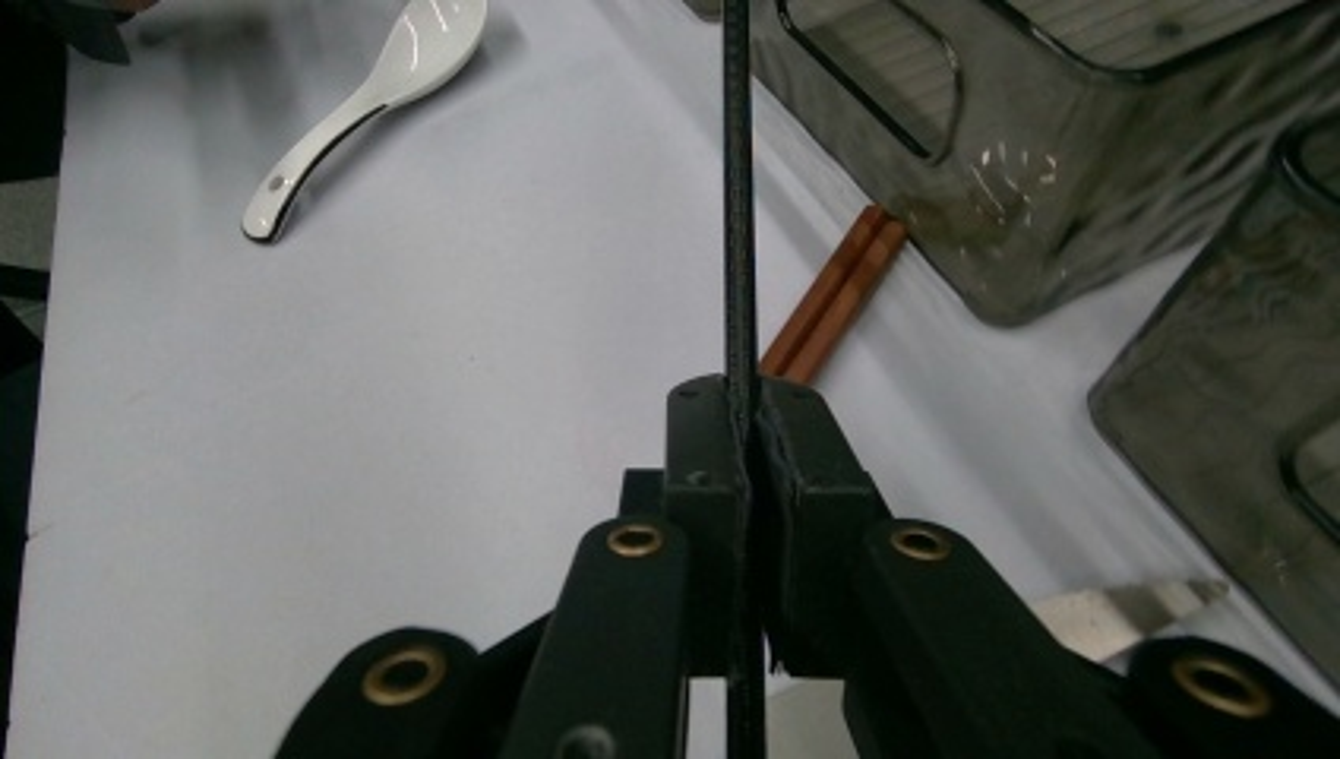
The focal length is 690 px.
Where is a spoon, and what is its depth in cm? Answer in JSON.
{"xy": [431, 49], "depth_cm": 26.8}
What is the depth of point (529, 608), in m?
0.16
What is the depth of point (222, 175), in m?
0.27
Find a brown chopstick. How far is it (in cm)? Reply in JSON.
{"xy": [845, 286], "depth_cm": 18.8}
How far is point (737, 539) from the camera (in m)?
0.07
